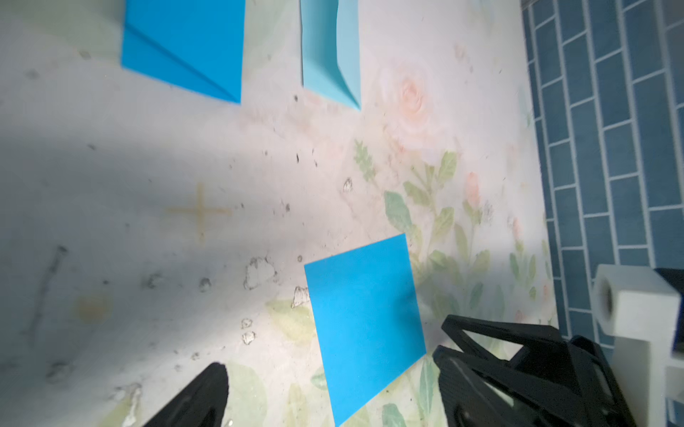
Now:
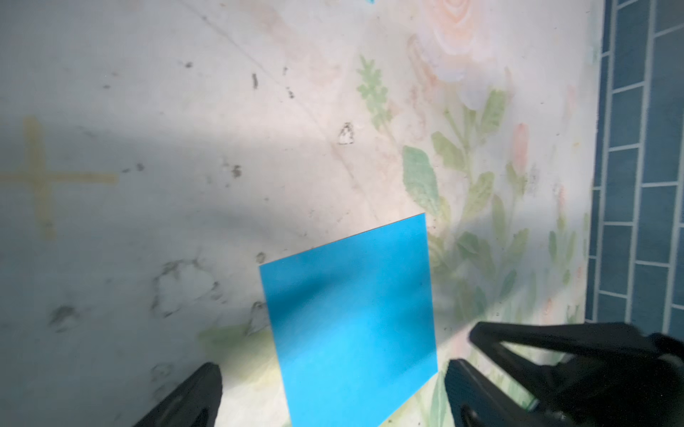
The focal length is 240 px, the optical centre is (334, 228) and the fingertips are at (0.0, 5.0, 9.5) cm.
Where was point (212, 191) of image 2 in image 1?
[275, 218]
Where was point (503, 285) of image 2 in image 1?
[472, 293]
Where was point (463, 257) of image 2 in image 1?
[435, 268]
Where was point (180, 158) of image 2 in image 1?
[260, 200]
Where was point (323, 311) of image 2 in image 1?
[340, 297]
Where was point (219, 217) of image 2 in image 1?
[278, 233]
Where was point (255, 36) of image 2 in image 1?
[298, 135]
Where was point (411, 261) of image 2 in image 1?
[397, 267]
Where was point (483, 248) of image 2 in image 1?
[451, 262]
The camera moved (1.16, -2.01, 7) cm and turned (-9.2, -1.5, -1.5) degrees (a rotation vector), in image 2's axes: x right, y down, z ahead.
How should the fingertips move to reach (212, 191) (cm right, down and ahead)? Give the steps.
Match in image 1: (275, 218)
Lens distortion: small
Without the rotation = (275, 218) rotated by (9.2, 1.5, 1.5) degrees = (281, 177)
Shift in x = 281 - 212 = 69 px
Pixels from centre = 281 - 334 = -53 px
Depth = (focal length * move right - pixels from centre * move ahead) / shift = (240 * 1.16 - (-53) * 7) / 69 = (278.4 - (-371)) / 69 = 649.4 / 69 = 9.4 cm
Right of the camera = (x - centre x) * depth / focal length = (212 - 334) * 9.4 / 240 = -4.8 cm
Down from the camera = (y - centre y) * depth / focal length = (191 - 228) * 9.4 / 240 = -1.4 cm
From the fingertips = (right, down, depth) - fingertips = (-4.8, -1.4, 9.4) - (0.0, 5.0, 9.5) = (-4.8, -6.4, -0.1) cm
If I closed now, would that point be between the fingertips? no
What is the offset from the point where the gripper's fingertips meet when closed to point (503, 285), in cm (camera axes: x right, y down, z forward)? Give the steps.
Match in image 1: (472, 293)
Lens distortion: small
Without the rotation = (472, 293) rotated by (9.2, 1.5, 1.5) degrees = (475, 257)
Shift in x = 475 - 503 = -28 px
Pixels from centre = 475 - 334 = 141 px
Depth = (focal length * move right - pixels from centre * move ahead) / shift = (240 * 1.16 - 141 * 7) / (-28) = (278.4 - 987) / (-28) = -708.6 / (-28) = 25.3 cm
Right of the camera ~ 17.9 cm
Down from the camera ~ 5.6 cm
From the fingertips = (right, down, depth) - fingertips = (17.9, 5.6, 25.3) - (0.0, 5.0, 9.5) = (17.9, 0.6, 15.8) cm
If I closed now, would that point be between the fingertips? no
